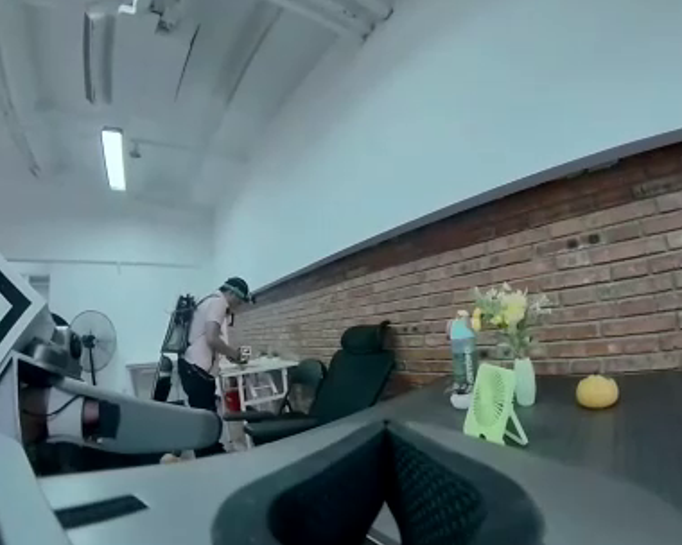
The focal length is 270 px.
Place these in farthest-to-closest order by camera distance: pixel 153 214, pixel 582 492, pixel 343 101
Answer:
pixel 153 214 > pixel 343 101 > pixel 582 492

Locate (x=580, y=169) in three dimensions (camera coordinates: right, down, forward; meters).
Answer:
(0.772, -0.365, 0.658)

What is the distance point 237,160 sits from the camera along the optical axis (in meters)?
3.421

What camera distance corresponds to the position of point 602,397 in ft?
1.309

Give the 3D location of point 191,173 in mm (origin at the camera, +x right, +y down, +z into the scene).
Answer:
(-2127, -1397, 3602)

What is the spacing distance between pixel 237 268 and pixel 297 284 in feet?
4.341

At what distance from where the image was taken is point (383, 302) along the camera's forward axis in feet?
4.743

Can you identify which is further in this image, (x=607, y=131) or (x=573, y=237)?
(x=573, y=237)

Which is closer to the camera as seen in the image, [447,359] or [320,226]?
[447,359]

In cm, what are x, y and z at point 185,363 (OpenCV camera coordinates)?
(-104.7, 57.8, 167.0)

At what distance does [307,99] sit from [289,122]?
0.304 metres

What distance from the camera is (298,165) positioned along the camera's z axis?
204.9cm

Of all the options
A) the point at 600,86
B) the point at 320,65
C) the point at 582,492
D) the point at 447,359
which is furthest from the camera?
the point at 320,65

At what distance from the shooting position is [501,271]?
3.001 feet

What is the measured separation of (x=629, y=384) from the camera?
0.449 m

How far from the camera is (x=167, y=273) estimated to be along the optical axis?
4045 millimetres

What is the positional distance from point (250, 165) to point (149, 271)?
235.9 cm

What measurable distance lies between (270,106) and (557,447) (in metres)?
3.182

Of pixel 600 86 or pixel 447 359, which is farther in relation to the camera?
pixel 447 359

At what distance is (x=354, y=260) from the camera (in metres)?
1.663

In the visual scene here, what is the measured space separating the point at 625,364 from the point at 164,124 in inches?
158.05

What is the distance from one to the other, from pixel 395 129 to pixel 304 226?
3.055 feet

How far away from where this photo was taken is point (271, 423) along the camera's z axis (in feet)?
2.577
